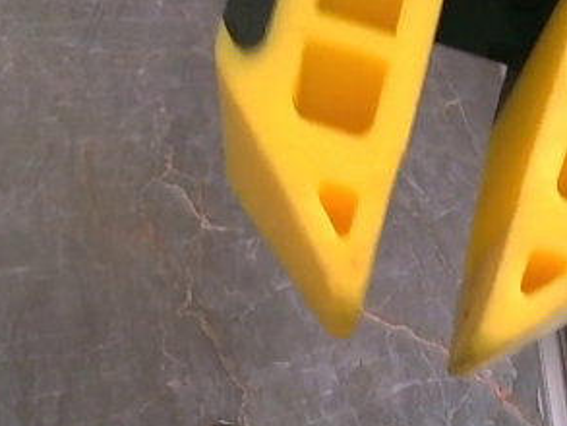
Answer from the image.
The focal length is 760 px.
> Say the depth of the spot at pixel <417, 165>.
The camera is 374 mm from the spot at pixel <417, 165>.
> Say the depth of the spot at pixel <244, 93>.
The camera is 96 mm from the spot at pixel <244, 93>.
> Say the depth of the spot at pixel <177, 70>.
The camera is 423 mm from the spot at pixel <177, 70>.
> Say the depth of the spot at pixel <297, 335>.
The camera is 299 mm from the spot at pixel <297, 335>.
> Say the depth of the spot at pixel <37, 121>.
The camera is 389 mm from the spot at pixel <37, 121>.
